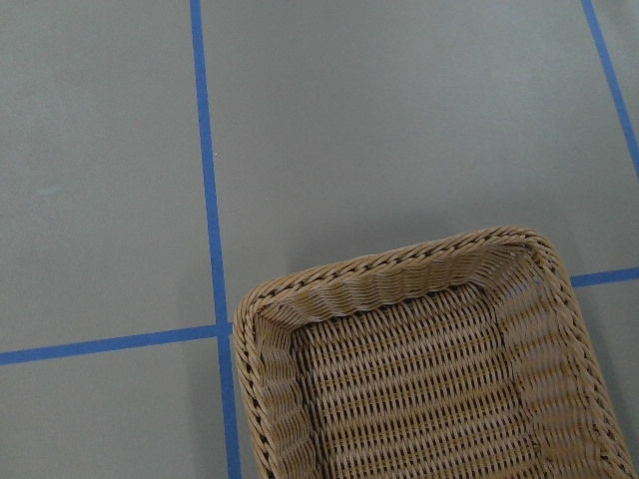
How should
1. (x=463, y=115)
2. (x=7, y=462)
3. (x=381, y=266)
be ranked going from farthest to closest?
(x=463, y=115)
(x=7, y=462)
(x=381, y=266)

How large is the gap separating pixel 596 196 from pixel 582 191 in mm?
13

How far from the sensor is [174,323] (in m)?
0.39

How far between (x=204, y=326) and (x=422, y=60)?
325mm

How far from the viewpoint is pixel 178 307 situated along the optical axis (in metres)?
0.39

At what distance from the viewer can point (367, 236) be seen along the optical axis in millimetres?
411

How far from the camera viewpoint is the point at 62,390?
374 mm

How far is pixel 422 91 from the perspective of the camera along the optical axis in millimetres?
447

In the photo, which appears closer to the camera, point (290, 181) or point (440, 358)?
point (440, 358)

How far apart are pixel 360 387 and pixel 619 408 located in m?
0.22

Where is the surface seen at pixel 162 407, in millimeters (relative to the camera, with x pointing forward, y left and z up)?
(372, 126, -134)

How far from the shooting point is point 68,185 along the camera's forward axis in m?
0.41

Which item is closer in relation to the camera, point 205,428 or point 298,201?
point 205,428

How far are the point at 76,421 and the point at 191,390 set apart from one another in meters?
0.09

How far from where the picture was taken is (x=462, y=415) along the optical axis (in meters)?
0.36

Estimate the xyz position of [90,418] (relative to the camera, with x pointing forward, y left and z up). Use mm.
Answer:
(369, 183, -142)

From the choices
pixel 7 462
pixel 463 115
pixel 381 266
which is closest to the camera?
pixel 381 266

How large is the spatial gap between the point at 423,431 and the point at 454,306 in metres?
0.10

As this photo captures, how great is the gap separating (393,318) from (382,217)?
3.66 inches

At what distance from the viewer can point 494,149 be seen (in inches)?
17.11

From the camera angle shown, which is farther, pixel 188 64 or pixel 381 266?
pixel 188 64

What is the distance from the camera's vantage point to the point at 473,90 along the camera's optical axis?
449mm

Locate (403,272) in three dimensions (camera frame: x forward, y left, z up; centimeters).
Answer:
(35.2, -6.4, -2.4)
